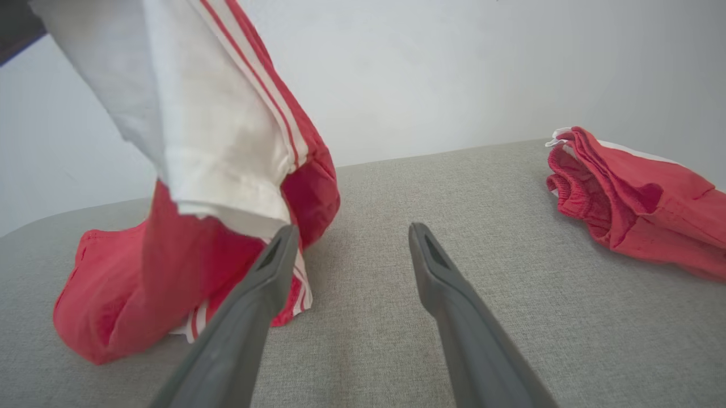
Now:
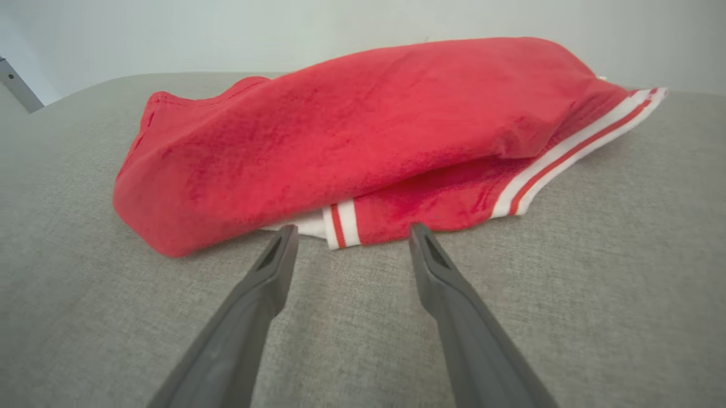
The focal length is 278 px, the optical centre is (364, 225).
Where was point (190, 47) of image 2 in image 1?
[104, 174]
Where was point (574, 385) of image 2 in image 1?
[366, 341]
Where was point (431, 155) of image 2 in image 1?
hidden
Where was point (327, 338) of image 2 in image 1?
hidden
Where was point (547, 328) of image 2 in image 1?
[354, 318]
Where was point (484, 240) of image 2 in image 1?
[325, 279]
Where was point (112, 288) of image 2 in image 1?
[77, 379]
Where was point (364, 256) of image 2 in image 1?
hidden
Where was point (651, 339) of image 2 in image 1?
[406, 307]
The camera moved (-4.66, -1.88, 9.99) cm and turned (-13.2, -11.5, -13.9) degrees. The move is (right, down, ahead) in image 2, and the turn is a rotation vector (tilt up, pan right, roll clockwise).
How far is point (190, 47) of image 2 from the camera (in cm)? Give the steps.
Match in image 1: (104, 174)
Lens distortion: too large to triangulate
Depth ≈ 56.2 cm
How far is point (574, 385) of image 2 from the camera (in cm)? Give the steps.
Match in image 1: (366, 341)
Lens distortion: too large to triangulate
Depth ≈ 9.2 cm
